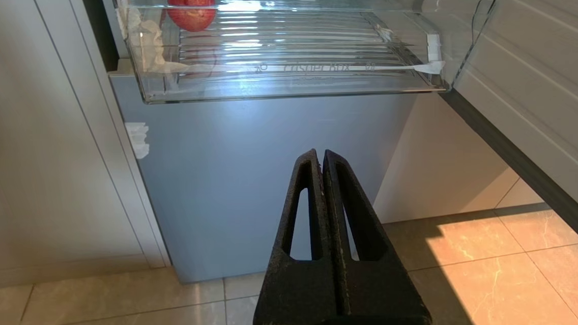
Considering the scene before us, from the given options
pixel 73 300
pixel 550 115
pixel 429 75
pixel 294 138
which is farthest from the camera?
pixel 73 300

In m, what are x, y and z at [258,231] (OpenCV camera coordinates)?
(-0.089, 0.196, 0.938)

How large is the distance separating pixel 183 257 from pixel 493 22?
2.978 feet

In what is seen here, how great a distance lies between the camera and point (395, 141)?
2.647ft

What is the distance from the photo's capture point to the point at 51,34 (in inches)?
22.30

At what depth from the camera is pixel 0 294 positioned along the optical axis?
1.009m

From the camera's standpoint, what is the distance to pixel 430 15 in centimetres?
55.0

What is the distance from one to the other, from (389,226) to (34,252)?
117.7 centimetres

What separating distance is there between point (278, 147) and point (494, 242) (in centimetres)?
103.9

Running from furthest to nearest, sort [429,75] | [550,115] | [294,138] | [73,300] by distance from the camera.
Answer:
1. [73,300]
2. [294,138]
3. [429,75]
4. [550,115]

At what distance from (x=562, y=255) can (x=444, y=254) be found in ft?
1.557

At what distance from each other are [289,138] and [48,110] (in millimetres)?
486

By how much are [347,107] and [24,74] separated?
2.010 feet

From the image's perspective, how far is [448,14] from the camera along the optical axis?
50.9 centimetres

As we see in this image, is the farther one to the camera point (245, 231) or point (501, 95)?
point (245, 231)

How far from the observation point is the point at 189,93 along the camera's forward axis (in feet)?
1.402

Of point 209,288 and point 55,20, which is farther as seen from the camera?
point 209,288

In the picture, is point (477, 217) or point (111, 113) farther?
point (477, 217)

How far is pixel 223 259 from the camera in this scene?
1.006 meters

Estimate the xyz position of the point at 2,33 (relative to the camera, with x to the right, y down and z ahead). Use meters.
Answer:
(-0.473, -0.213, 0.552)

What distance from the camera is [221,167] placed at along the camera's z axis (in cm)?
74.2

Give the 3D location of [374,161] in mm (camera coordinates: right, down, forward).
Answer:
(215, -3, 834)

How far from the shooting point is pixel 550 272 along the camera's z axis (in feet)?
3.875
